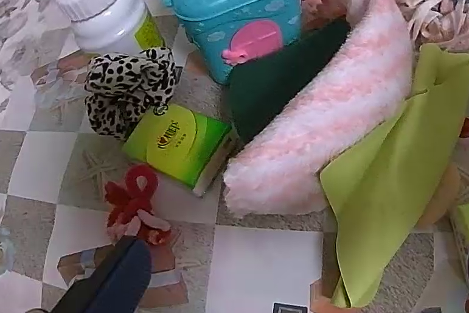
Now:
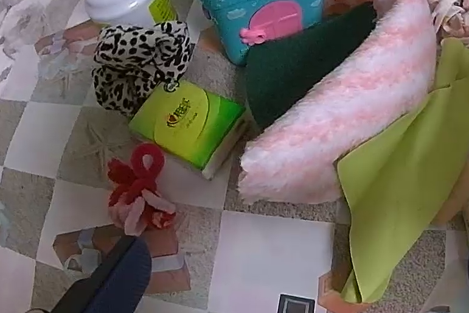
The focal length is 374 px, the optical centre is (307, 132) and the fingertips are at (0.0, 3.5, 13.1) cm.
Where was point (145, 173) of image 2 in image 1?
[139, 193]
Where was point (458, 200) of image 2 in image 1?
[443, 202]
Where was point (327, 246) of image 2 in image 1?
[317, 254]
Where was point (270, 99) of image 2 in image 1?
[251, 116]
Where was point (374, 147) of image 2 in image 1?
[354, 156]
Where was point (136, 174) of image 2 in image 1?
[131, 195]
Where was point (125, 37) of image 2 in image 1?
[112, 66]
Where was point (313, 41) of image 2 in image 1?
[292, 57]
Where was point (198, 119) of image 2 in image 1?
[187, 139]
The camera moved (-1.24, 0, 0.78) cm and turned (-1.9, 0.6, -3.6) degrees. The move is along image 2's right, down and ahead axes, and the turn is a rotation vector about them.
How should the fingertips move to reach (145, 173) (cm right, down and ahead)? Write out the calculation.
In image 1: (139, 193)
Lens distortion: too large to triangulate
Estimated depth: about 20.6 cm
Right of the camera: about -9.7 cm
Down from the camera: about 2.4 cm
Offset = (right, down, depth) - fingertips = (-9.7, 2.4, 20.6) - (0.0, 3.5, 13.1) = (-9.7, -1.1, 7.5) cm
Between the fingers? no
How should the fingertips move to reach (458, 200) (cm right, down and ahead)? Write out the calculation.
In image 1: (443, 202)
Lens distortion: too large to triangulate
Estimated depth: about 19.9 cm
Right of the camera: about 8.6 cm
Down from the camera: about 3.9 cm
Offset = (right, down, depth) - fingertips = (8.6, 3.9, 19.9) - (0.0, 3.5, 13.1) = (8.6, 0.4, 6.8) cm
Between the fingers? no
